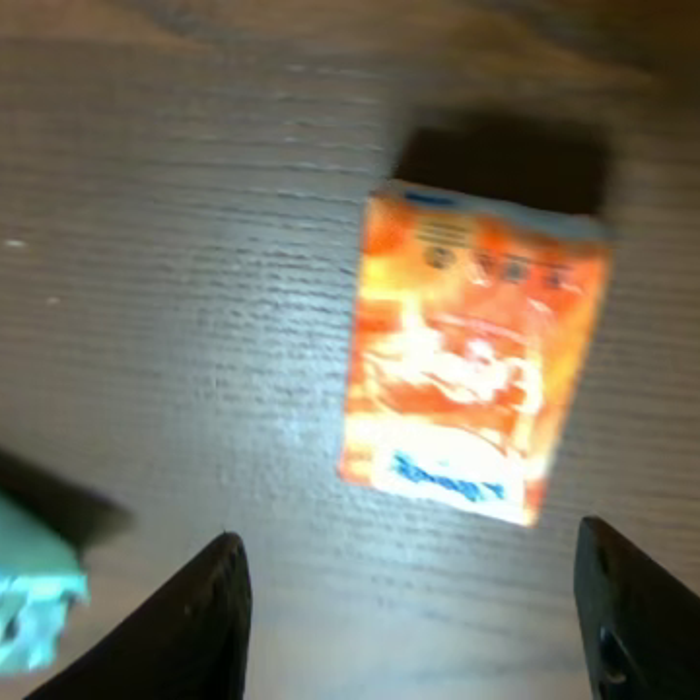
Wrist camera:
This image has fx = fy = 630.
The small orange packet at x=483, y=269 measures 0.049 m across.
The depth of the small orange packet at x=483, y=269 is 0.128 m.
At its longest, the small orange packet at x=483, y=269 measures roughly 0.070 m.
